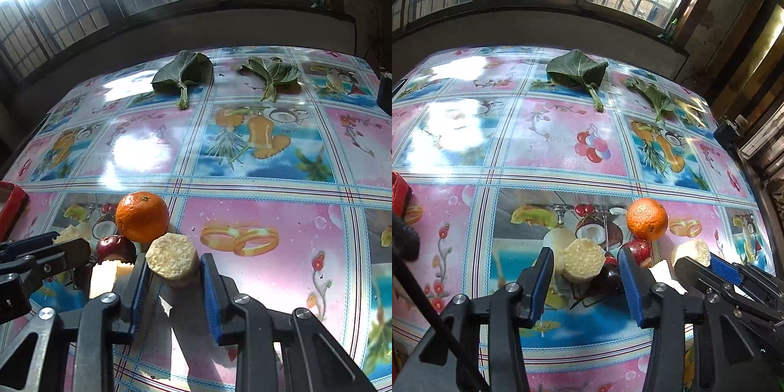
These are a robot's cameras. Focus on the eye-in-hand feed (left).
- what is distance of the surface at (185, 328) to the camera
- 10.7 cm.
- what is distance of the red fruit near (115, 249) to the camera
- 12.4 cm.
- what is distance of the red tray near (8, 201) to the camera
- 18.9 cm.
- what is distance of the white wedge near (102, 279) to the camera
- 10.7 cm.
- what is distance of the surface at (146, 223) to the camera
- 12.8 cm.
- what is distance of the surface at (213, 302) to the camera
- 7.9 cm.
